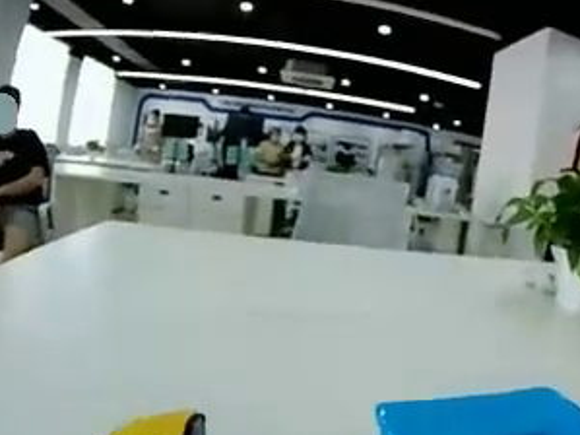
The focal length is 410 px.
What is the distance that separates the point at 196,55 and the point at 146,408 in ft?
18.80

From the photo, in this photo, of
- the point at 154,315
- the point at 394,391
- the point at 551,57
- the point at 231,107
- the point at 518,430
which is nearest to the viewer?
the point at 518,430

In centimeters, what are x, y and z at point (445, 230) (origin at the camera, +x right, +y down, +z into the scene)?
(151.7, 12.6, 380.8)

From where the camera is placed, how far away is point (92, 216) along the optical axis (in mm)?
2946

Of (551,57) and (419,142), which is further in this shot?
(419,142)

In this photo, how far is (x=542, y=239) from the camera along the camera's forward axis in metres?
0.72

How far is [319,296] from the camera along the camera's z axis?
706 mm

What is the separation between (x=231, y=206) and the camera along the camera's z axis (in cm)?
265.7

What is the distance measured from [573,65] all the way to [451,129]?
92.89 inches

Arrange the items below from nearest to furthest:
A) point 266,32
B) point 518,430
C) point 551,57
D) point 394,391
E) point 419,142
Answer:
1. point 518,430
2. point 394,391
3. point 551,57
4. point 266,32
5. point 419,142

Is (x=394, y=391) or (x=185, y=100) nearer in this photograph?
(x=394, y=391)

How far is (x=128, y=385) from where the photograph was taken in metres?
0.36

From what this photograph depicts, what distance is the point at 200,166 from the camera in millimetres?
5252

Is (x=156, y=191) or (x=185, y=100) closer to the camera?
(x=156, y=191)

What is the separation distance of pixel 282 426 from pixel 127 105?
627.6cm

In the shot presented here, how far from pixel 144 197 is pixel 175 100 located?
131.21 inches

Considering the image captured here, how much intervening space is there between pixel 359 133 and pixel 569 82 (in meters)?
2.90

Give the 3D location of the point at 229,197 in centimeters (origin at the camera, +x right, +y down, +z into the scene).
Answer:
(-39.8, -12.9, 266.0)

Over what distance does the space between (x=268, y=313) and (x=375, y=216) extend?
1.32 m

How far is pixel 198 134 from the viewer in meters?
5.25

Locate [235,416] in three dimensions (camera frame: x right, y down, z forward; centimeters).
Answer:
(-5.9, 17.3, 33.7)

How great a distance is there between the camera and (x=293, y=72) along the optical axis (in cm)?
503.9

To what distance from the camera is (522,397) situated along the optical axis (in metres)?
0.28
